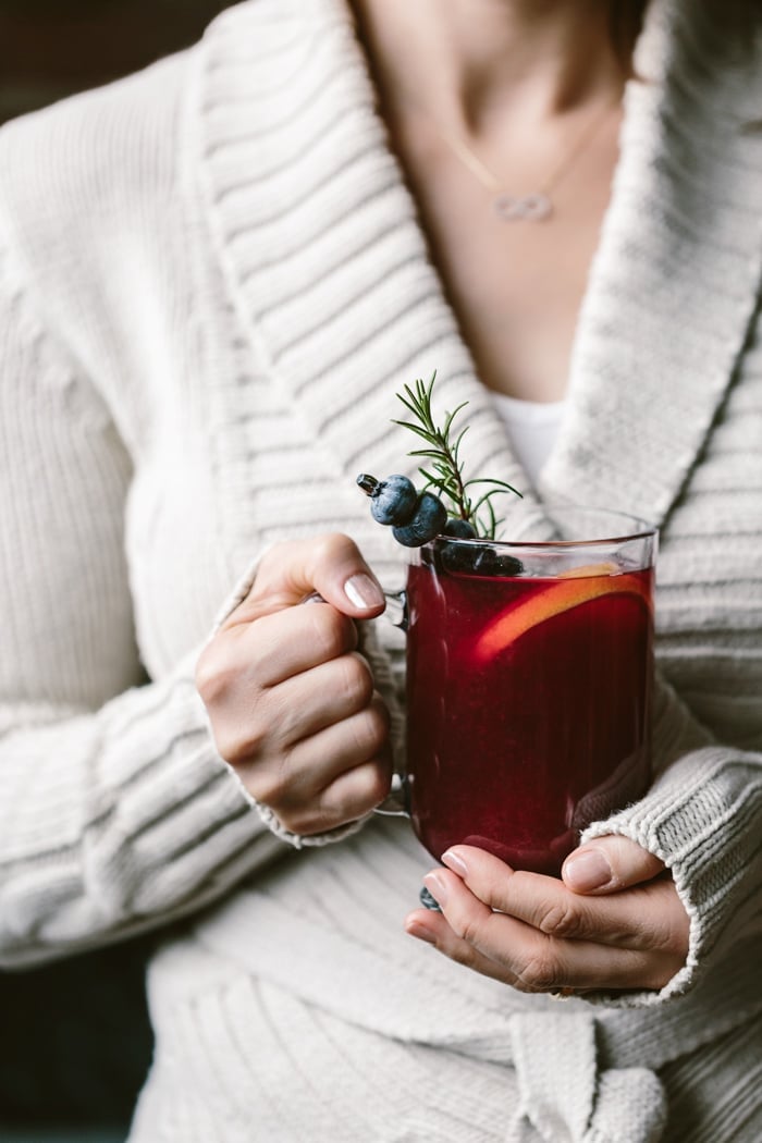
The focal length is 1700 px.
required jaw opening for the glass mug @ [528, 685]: 8.2 centimetres.
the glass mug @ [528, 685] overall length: 11.6 centimetres.
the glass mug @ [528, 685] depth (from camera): 55.5 centimetres.
